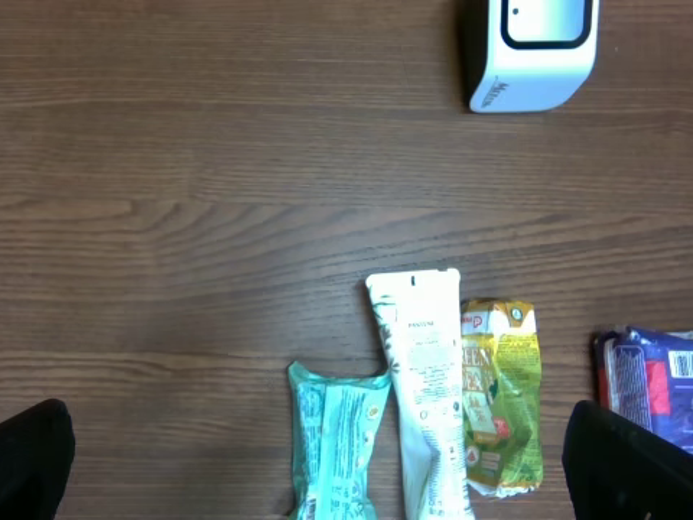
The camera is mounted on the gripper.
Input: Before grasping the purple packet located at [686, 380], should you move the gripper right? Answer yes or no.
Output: yes
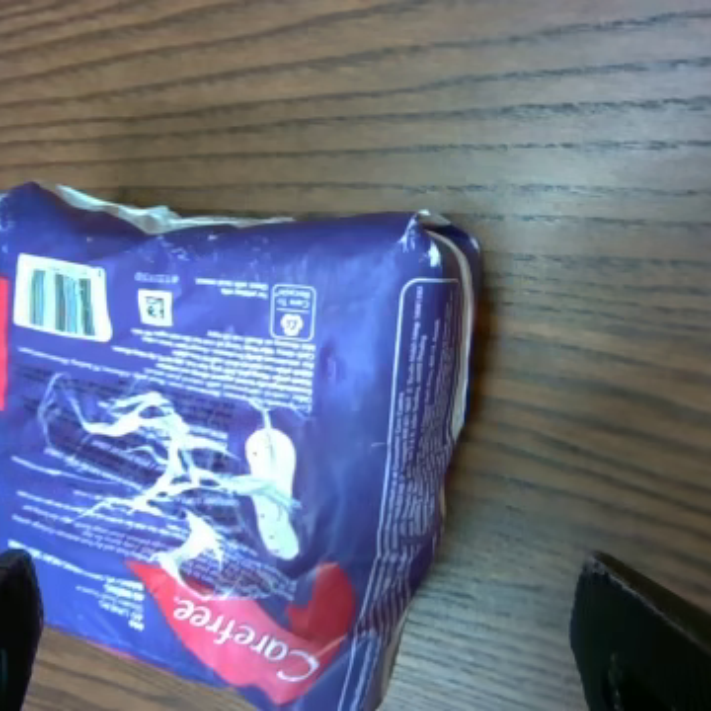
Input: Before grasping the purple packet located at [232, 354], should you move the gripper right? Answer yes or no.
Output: no
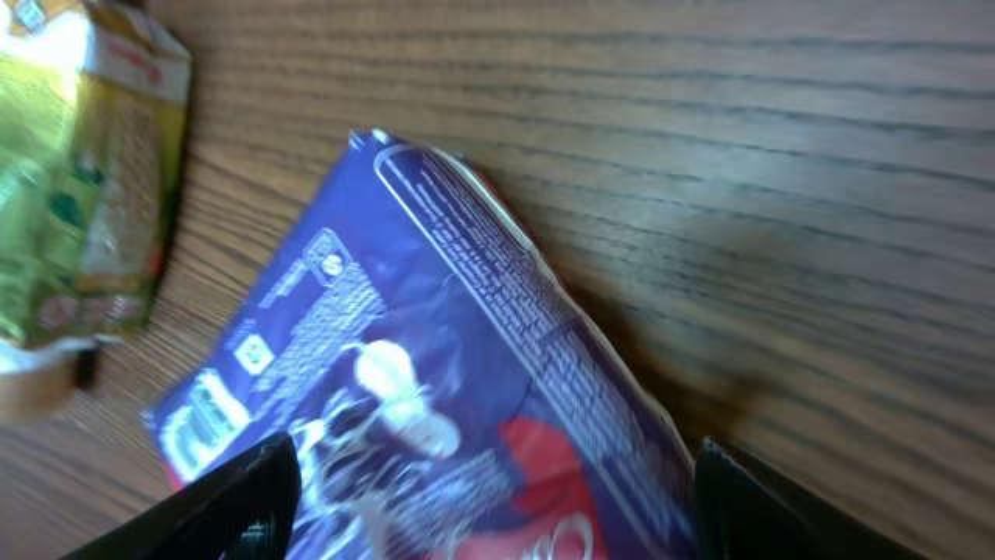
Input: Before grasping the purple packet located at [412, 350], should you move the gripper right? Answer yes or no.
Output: no
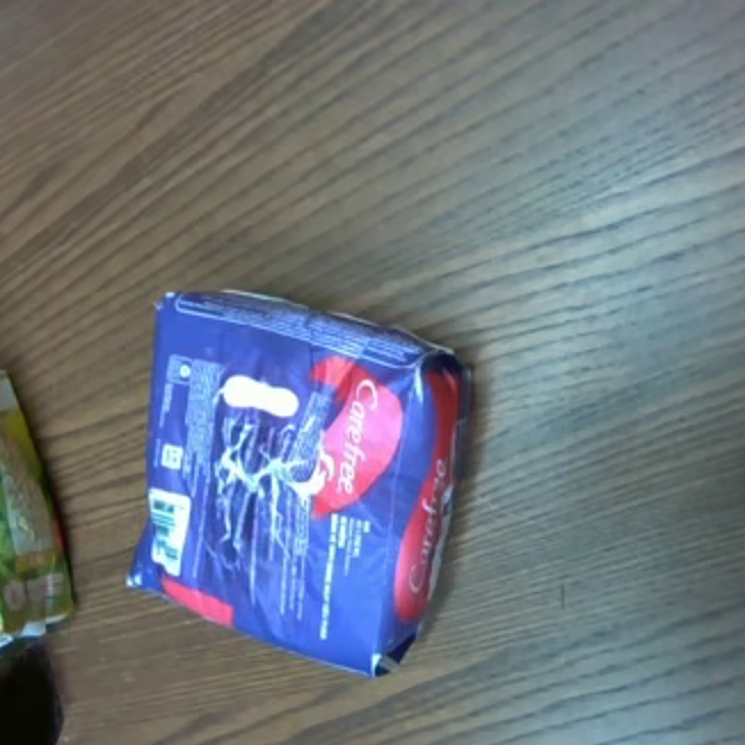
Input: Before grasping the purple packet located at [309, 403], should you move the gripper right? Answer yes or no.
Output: no
